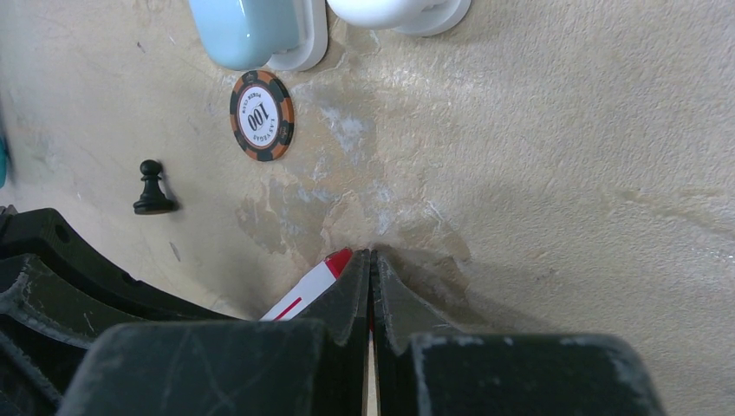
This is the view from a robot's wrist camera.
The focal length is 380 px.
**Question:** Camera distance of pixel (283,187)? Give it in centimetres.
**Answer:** 17.3 cm

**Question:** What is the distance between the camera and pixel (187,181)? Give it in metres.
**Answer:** 0.217 m

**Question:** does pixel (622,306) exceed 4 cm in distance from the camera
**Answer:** yep

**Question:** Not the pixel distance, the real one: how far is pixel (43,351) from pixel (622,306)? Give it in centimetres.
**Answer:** 17.6 cm

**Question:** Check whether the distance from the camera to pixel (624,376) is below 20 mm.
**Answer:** nope

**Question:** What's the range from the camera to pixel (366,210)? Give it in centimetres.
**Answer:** 15.0 cm

